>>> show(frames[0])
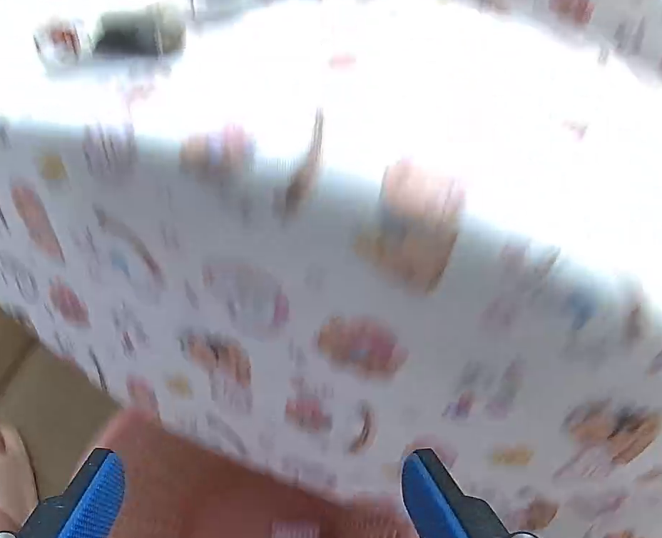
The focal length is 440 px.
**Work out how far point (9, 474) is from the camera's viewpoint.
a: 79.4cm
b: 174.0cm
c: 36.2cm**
c

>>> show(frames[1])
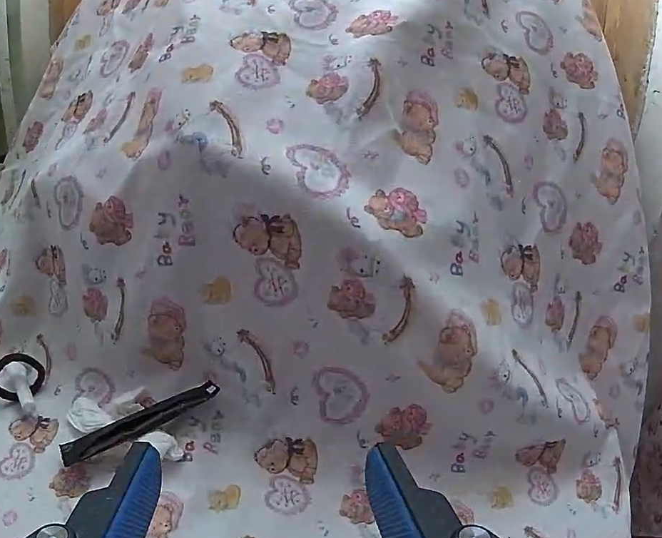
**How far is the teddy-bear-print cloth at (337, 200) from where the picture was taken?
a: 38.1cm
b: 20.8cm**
b

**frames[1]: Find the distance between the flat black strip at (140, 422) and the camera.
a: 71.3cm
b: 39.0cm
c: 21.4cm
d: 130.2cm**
c

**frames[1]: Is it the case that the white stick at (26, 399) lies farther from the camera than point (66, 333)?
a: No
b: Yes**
a

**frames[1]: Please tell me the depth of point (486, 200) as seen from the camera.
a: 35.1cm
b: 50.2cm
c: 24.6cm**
c

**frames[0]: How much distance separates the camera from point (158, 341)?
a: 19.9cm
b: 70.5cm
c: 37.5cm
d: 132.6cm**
a

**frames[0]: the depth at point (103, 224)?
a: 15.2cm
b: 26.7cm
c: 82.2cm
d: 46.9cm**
a

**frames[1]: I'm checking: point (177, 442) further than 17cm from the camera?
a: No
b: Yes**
b

